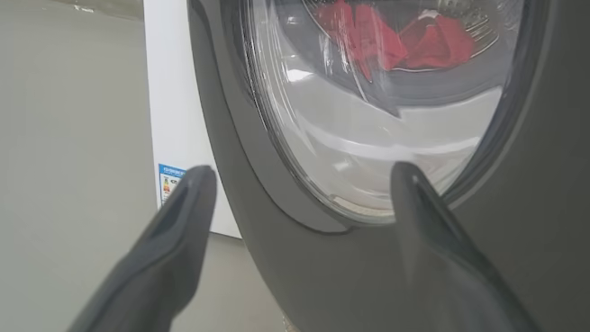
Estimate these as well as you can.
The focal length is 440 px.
The range from the camera to the spot at pixel column 68, row 240 is 685 millimeters.
The camera sees the spot at pixel column 127, row 122 at a depth of 944 millimeters.
A string stretched from the spot at pixel column 45, row 22 to the spot at pixel column 68, row 240 would measure 909 millimeters.
The z-distance from the camera to the spot at pixel column 167, row 120 is 579 millimeters.
The spot at pixel column 127, row 122 lies at a distance from the spot at pixel column 185, row 65 of about 482 millimeters.
The distance from the camera to the spot at pixel column 136, row 177 is 814 millimeters.
Of the spot at pixel column 45, row 22 and the spot at pixel column 81, row 246, the one sitting further away is the spot at pixel column 45, row 22.
